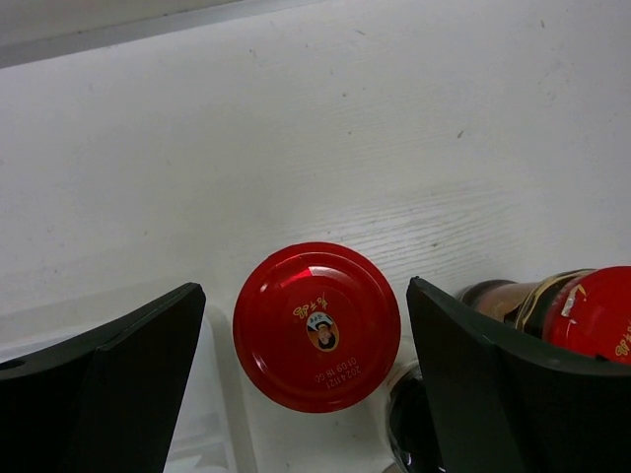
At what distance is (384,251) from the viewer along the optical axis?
0.29 m

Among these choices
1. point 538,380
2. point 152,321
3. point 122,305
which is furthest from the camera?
point 122,305

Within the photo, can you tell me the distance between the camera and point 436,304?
0.11 metres

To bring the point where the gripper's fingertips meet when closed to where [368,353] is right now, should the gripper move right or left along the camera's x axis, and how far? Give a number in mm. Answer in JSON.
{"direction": "right", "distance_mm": 25}

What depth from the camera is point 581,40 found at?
31.5 centimetres

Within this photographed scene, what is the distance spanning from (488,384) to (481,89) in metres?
0.29

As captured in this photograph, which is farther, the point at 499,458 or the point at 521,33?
the point at 521,33

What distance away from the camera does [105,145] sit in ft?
1.00

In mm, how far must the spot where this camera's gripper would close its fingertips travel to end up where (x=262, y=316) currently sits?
19

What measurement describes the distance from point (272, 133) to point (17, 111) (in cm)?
20.8

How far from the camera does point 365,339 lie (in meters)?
0.15

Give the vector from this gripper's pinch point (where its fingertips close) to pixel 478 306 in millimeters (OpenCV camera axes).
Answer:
(105, 22, 90)

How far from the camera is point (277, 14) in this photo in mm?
321

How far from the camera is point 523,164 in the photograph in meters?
0.30

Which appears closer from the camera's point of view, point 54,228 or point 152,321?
point 152,321

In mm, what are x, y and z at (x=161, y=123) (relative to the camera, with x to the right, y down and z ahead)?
(-124, -92, 306)

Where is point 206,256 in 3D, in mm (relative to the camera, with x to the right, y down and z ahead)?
(-83, 13, 290)

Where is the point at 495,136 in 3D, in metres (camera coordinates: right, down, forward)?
(0.140, -0.081, 0.303)

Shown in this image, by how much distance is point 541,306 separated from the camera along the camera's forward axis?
166mm

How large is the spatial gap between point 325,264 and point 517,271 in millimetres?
198

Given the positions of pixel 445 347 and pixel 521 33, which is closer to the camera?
pixel 445 347

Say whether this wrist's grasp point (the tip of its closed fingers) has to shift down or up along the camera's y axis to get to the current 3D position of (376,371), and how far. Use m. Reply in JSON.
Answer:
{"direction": "down", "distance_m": 0.031}

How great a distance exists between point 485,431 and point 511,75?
1.026ft

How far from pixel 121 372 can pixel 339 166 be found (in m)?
0.24

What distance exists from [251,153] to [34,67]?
197 millimetres

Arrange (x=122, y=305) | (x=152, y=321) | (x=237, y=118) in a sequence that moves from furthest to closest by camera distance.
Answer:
1. (x=237, y=118)
2. (x=122, y=305)
3. (x=152, y=321)

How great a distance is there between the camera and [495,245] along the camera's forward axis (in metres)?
0.29
